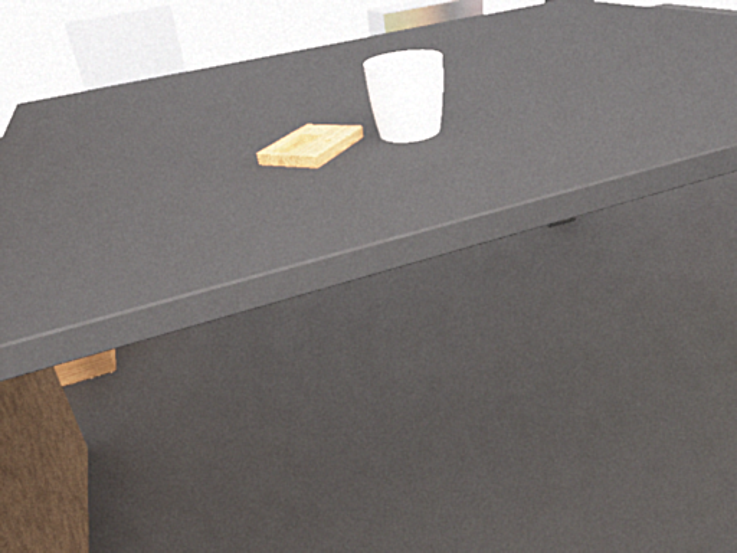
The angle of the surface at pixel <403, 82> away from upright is 3 deg.
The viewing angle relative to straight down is 62 deg.
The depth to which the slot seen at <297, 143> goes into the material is 0.9 centimetres.
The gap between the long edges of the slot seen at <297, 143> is 3.0 centimetres.
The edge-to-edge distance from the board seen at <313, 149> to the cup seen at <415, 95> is 1.9 centimetres.
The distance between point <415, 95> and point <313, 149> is 12.9 centimetres.
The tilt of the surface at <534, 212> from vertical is 0 deg.
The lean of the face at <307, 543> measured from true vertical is 90 deg.
